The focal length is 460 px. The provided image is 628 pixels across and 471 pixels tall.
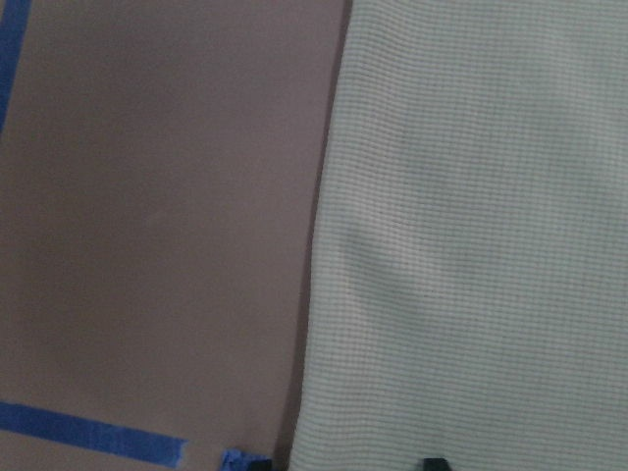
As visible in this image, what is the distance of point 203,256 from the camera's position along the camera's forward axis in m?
0.16

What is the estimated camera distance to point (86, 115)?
0.17m

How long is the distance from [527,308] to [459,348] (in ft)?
0.09

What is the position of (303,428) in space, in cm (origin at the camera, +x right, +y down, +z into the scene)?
(-0.4, 6.6, 15.9)

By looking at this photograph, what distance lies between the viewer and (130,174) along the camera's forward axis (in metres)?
0.17

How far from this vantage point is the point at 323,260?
16.2cm

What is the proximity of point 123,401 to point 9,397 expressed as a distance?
0.04m

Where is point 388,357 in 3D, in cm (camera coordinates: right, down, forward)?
(2.6, 4.2, 16.1)

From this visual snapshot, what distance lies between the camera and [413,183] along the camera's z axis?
6.45 inches

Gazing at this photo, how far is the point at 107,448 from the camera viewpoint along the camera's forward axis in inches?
6.45

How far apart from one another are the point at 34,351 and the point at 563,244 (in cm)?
19.3

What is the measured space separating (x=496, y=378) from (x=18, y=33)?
21.7 cm

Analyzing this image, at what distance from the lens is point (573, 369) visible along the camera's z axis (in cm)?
15.8

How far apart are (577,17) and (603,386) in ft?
0.42

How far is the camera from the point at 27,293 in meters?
0.17

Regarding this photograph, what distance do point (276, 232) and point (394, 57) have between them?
0.08 metres

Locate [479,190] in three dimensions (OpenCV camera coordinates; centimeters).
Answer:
(5.9, -1.7, 16.2)

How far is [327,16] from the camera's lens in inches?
6.53
